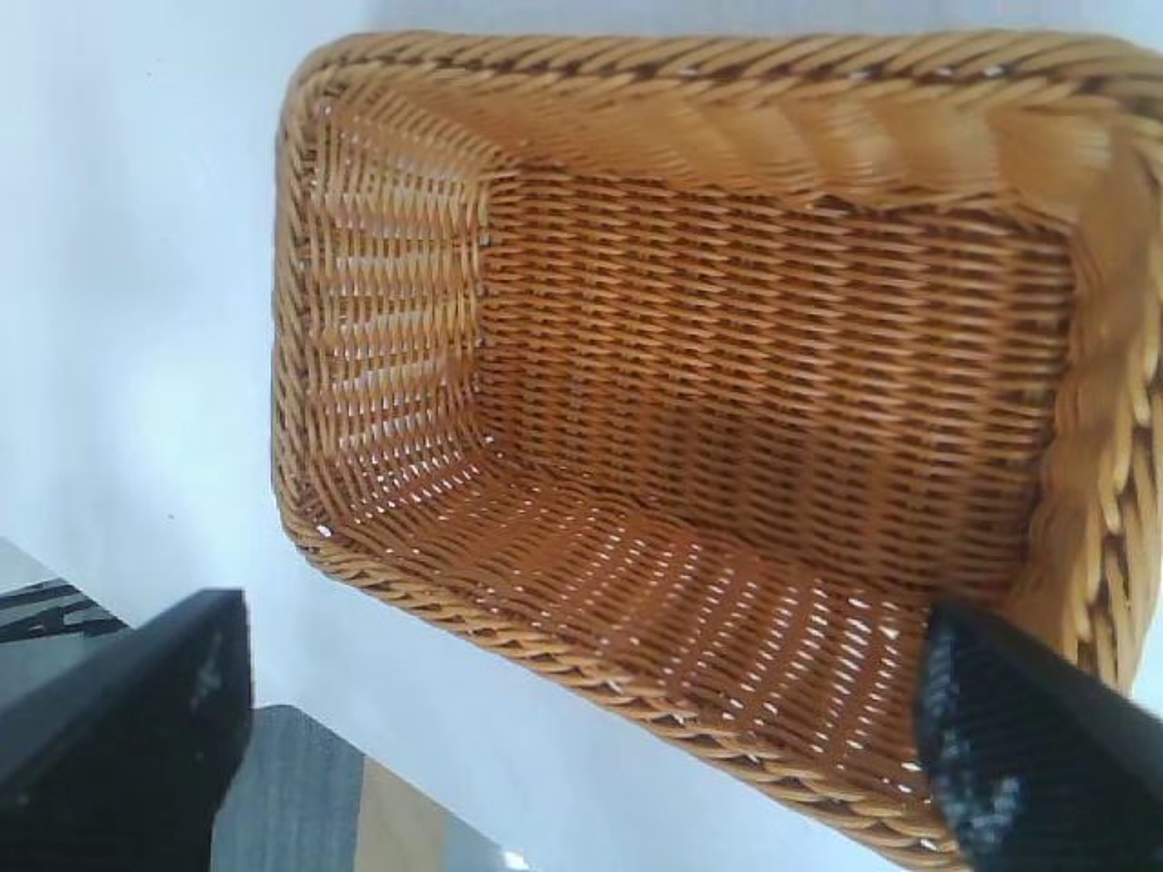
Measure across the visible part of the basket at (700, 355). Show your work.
Real size ≈ 18.1 cm
Edges: (717, 39), (717, 763)
Size in the image = 763 - 39 = 724 px
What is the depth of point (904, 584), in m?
0.302
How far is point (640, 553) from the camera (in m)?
0.326
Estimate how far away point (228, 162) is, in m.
0.479
